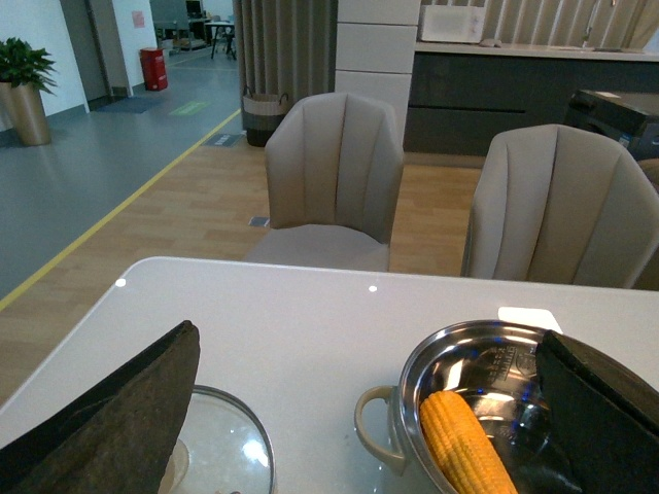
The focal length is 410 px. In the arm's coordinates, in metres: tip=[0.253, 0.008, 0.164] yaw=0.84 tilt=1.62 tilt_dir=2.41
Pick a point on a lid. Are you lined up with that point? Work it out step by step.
Lid: at (221, 442)
Spot straight below the gripper: below the image
Offset right in the image: about -0.117 m
Offset up in the image: about 0.226 m
Image right, in the arm's axes = (cos(yaw), sin(yaw)) = (cos(0.84), sin(0.84)) = (0.667, 0.745)
Image up, in the arm's axes = (-sin(yaw), cos(yaw)) = (-0.745, 0.667)
Move = offset right * image right + offset up * image up = -0.117 * (0.667, 0.745) + 0.226 * (-0.745, 0.667) = (-0.246, 0.064) m
New position = tip + move = (0.253, 0.008) + (-0.246, 0.064) = (0.007, 0.072) m
Length of the move = sqrt((-0.246)^2 + 0.064^2) = 0.254 m
Lined up (within 0.02 m)? 0.254 >= 0.02, so no
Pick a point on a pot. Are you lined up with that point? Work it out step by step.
Pot: at (413, 387)
Spot straight below the gripper: below the image
Offset right in the image: about 0.076 m
Offset up in the image: about 0.194 m
Image right, in the arm's axes = (cos(yaw), sin(yaw)) = (cos(0.84), sin(0.84)) = (0.667, 0.745)
Image up, in the arm's axes = (-sin(yaw), cos(yaw)) = (-0.745, 0.667)
Move = offset right * image right + offset up * image up = 0.076 * (0.667, 0.745) + 0.194 * (-0.745, 0.667) = (-0.094, 0.186) m
New position = tip + move = (0.253, 0.008) + (-0.094, 0.186) = (0.159, 0.194) m
Length of the move = sqrt((-0.094)^2 + 0.186^2) = 0.208 m
Lined up (within 0.02 m)? 0.208 >= 0.02, so no
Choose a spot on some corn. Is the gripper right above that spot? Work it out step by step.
Corn: at (463, 449)
Spot straight below the gripper: below the image
Offset right in the image: about 0.111 m
Offset up in the image: about 0.145 m
Image right, in the arm's axes = (cos(yaw), sin(yaw)) = (cos(0.84), sin(0.84)) = (0.667, 0.745)
Image up, in the arm's axes = (-sin(yaw), cos(yaw)) = (-0.745, 0.667)
Move = offset right * image right + offset up * image up = 0.111 * (0.667, 0.745) + 0.145 * (-0.745, 0.667) = (-0.034, 0.179) m
New position = tip + move = (0.253, 0.008) + (-0.034, 0.179) = (0.219, 0.187) m
Length of the move = sqrt((-0.034)^2 + 0.179^2) = 0.182 m
Lined up (within 0.02 m)? 0.182 >= 0.02, so no
